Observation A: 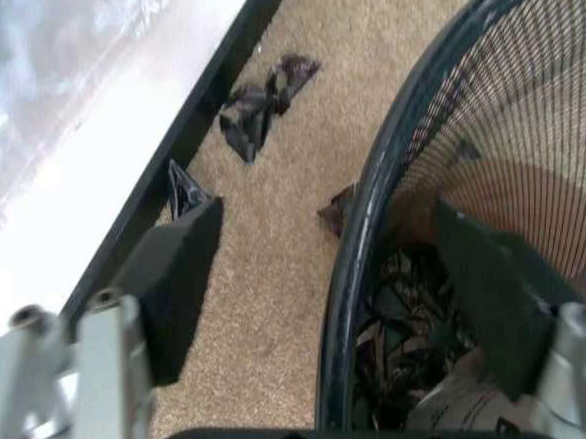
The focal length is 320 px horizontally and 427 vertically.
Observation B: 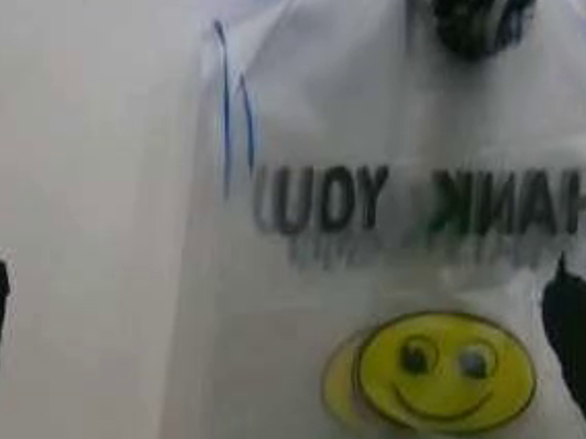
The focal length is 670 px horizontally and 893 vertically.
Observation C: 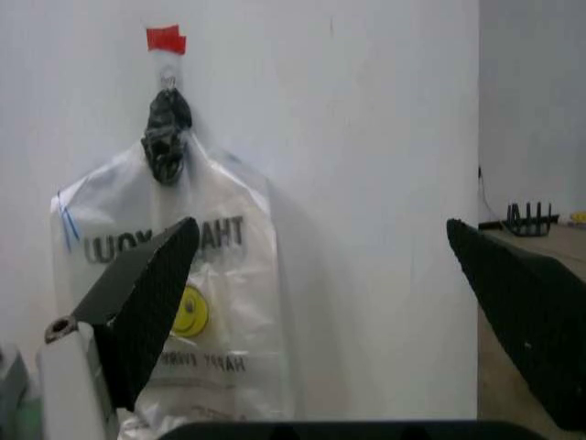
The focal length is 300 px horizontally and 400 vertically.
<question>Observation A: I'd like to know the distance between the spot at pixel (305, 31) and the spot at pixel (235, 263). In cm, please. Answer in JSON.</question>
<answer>{"result_cm": 23.3}</answer>
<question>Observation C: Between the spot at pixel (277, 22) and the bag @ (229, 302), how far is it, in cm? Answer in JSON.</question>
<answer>{"result_cm": 33.1}</answer>
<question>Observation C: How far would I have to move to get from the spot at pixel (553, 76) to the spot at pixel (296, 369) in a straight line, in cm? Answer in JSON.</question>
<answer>{"result_cm": 289.2}</answer>
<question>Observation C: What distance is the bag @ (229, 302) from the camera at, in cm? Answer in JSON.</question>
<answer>{"result_cm": 42.5}</answer>
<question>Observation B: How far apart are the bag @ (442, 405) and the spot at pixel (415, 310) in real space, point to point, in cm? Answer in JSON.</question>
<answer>{"result_cm": 5.0}</answer>
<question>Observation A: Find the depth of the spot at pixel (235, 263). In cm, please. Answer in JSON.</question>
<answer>{"result_cm": 35.8}</answer>
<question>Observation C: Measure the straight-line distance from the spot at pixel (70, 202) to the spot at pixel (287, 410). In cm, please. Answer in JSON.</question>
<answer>{"result_cm": 38.0}</answer>
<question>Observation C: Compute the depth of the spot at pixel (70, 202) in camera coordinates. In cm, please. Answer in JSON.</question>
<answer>{"result_cm": 42.1}</answer>
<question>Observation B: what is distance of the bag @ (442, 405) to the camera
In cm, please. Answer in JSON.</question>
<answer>{"result_cm": 43.9}</answer>
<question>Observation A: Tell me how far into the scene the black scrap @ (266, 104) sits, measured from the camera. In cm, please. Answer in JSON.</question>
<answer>{"result_cm": 39.0}</answer>
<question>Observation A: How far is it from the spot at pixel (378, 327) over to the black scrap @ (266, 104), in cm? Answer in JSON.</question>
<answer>{"result_cm": 23.1}</answer>
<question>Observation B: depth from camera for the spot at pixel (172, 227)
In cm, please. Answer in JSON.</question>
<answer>{"result_cm": 41.4}</answer>
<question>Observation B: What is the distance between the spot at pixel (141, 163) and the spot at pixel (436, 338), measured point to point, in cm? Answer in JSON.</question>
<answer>{"result_cm": 20.3}</answer>
